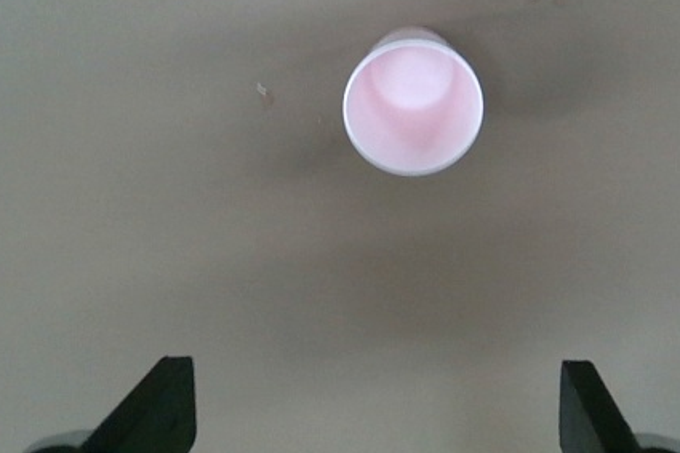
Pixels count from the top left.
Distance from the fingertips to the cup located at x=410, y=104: 26.4 cm.
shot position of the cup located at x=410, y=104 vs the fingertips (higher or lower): Higher.
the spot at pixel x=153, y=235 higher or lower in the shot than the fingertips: Higher.
